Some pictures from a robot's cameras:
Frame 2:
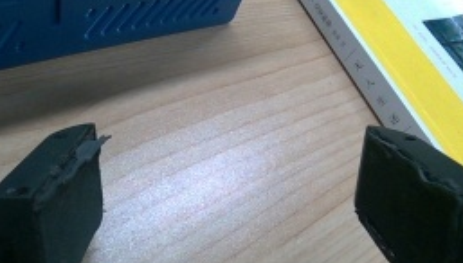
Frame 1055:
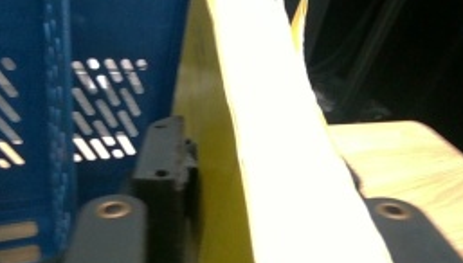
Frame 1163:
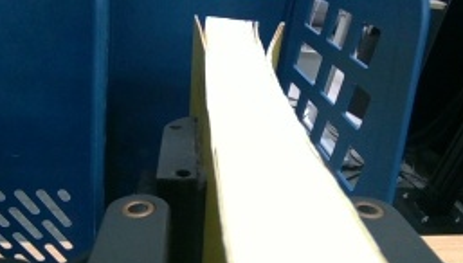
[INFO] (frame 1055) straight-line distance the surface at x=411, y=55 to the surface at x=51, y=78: 60.8 inches.
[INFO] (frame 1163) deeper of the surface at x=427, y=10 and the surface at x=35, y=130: The surface at x=35, y=130.
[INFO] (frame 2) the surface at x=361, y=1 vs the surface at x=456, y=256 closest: The surface at x=456, y=256.
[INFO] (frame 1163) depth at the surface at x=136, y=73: 7.3 inches.
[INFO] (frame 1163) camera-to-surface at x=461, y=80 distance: 60.5 inches.
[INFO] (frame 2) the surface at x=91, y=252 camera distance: 4.3 inches.
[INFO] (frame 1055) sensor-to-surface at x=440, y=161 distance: 21.1 inches.
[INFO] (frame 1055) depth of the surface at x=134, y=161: 12.3 inches.
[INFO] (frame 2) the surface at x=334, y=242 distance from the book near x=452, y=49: 5.5 inches.
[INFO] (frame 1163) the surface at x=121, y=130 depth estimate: 7.8 inches.
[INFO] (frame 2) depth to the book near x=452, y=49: 8.6 inches.
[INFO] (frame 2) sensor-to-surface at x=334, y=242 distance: 5.5 inches.
